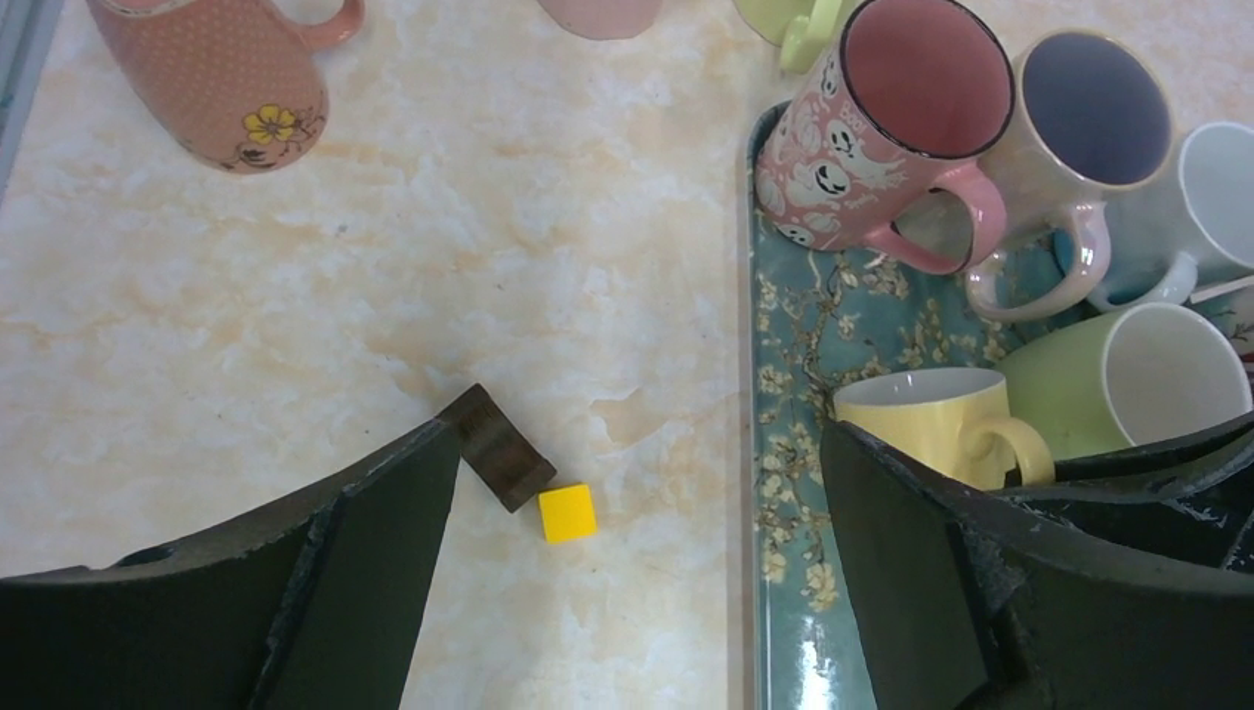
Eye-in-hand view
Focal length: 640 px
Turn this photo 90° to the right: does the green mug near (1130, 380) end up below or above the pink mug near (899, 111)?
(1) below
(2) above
1
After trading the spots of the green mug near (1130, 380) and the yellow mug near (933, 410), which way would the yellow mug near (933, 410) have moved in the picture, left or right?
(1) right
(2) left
1
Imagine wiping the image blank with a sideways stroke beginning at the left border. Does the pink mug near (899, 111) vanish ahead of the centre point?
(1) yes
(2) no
2
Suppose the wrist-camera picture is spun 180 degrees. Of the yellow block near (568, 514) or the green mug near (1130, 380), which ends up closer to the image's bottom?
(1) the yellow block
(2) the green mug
2
